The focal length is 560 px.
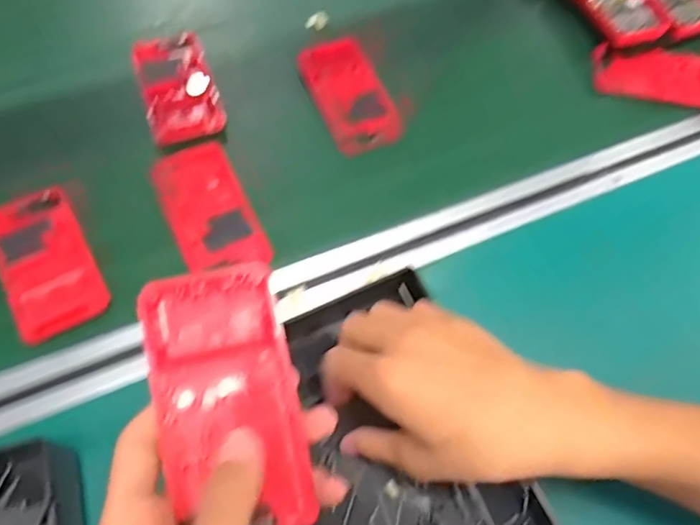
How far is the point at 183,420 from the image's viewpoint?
254mm

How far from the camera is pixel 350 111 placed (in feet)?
1.672

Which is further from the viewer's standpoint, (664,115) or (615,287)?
(615,287)

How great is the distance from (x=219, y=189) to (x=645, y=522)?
404 millimetres

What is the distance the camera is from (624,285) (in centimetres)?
168.4

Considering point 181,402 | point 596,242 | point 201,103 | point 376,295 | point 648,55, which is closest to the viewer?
point 181,402

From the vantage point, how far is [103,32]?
63.9 centimetres

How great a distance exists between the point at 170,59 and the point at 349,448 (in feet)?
1.280

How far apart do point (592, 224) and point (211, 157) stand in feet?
4.768

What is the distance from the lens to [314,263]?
18.49 inches

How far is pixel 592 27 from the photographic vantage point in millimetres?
574

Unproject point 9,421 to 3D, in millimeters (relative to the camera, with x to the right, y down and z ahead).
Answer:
(-247, 116, 412)

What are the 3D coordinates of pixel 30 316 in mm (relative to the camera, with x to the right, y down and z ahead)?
(-234, 39, 415)

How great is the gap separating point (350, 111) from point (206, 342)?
0.307 m

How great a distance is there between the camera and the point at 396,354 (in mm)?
309

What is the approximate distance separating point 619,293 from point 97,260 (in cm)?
162.7

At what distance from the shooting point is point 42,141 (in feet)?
1.648

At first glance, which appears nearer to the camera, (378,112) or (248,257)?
(248,257)

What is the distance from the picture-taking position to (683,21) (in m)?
0.577

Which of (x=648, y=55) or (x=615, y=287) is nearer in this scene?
(x=648, y=55)

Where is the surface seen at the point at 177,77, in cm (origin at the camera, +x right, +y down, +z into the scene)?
(-15.9, -17.0, 51.8)

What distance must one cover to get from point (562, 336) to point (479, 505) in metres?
1.557

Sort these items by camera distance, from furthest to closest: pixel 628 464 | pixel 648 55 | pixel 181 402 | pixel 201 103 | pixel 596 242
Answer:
pixel 596 242
pixel 648 55
pixel 201 103
pixel 628 464
pixel 181 402
